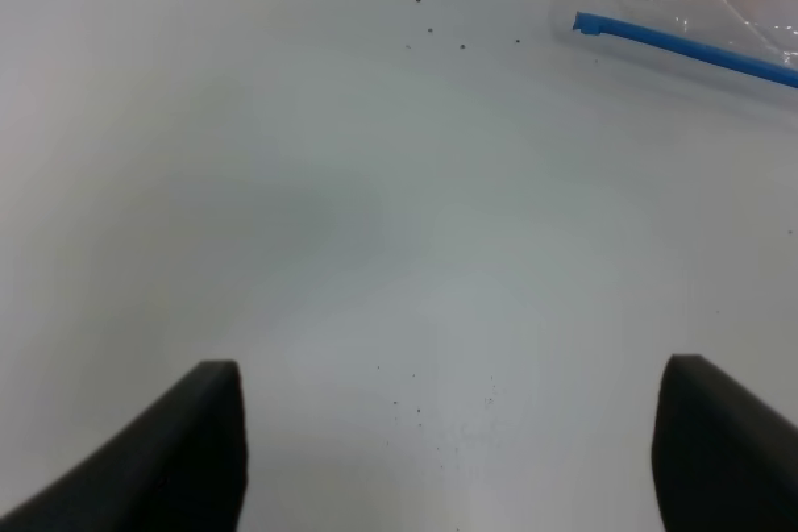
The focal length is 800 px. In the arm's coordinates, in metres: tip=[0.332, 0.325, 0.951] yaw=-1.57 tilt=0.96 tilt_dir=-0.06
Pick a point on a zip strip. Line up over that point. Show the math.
Zip strip: at (698, 50)
Going straight down, the gripper lands: below the picture
Offset right in the picture ≈ 0.172 m
Offset up in the picture ≈ 0.288 m
Picture right, in the arm's axes = (cos(yaw), sin(yaw)) = (cos(-1.57), sin(-1.57)) = (0.001, -1.000)
Picture up, in the arm's axes = (-sin(yaw), cos(yaw)) = (1.000, 0.001)
Move = offset right · picture right + offset up · picture up = 0.172 · (0.001, -1.000) + 0.288 · (1.000, 0.001) = (0.288, -0.172) m
Goal = tip + move = (0.332, 0.325) + (0.288, -0.172) = (0.620, 0.153) m
Length of the move = √(0.288² + (-0.172)²) = 0.335 m
Lined up already (within 0.02 m)? 0.335 ≥ 0.02, so no
